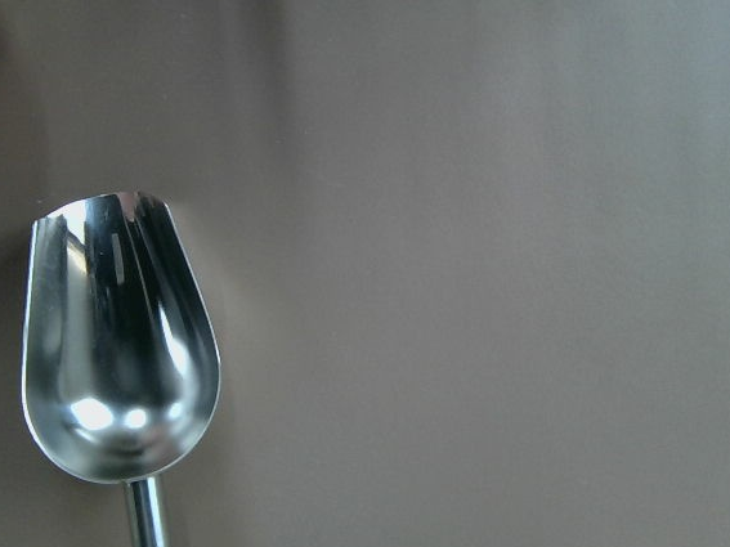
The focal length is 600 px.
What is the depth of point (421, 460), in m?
0.344
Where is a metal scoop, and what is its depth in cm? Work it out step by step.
Position in the image: (119, 345)
Edges: (22, 384), (219, 384)
Span in pixels = 219 - 22 = 197 px
Physical span ≈ 9.6 cm
Distance from the camera = focal length · physical span / span in pixels = 600 · 9.6 / 197 = 29.2 cm
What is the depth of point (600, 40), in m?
0.340
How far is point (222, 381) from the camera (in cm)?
33.5
